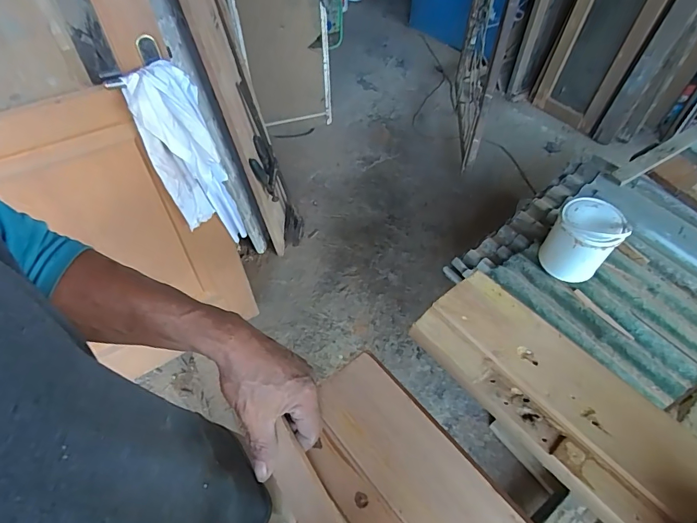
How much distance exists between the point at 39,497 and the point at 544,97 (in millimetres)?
2915

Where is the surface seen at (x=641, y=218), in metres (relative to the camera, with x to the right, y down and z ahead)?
(1.046, -0.153, 1.452)

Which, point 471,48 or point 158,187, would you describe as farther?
point 471,48

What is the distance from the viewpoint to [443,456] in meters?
0.398

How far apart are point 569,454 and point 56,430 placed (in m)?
0.448

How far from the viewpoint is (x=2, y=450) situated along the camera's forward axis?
0.574 feet

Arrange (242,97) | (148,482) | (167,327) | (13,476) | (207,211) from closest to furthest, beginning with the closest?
1. (13,476)
2. (148,482)
3. (167,327)
4. (207,211)
5. (242,97)

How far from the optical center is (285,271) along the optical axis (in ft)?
5.506

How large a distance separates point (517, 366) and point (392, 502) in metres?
0.208

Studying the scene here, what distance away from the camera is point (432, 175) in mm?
2114

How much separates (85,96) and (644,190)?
176.9 centimetres

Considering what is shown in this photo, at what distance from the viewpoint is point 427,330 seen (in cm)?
51.1

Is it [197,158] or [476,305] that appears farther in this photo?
[197,158]

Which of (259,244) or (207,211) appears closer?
(207,211)

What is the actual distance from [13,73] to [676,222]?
194.3cm

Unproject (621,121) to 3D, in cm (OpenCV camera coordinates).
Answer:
(150.2, -77.2, 224.4)

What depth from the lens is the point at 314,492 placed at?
380mm

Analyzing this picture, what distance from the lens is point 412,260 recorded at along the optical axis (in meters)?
1.698

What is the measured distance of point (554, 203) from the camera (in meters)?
1.529

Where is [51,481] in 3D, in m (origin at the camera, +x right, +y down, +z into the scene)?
(-0.143, 0.106, 0.196)

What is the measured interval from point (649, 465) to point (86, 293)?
564mm

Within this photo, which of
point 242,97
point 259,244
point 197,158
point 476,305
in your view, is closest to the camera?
point 476,305

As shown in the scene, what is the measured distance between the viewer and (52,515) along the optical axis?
19.4 cm
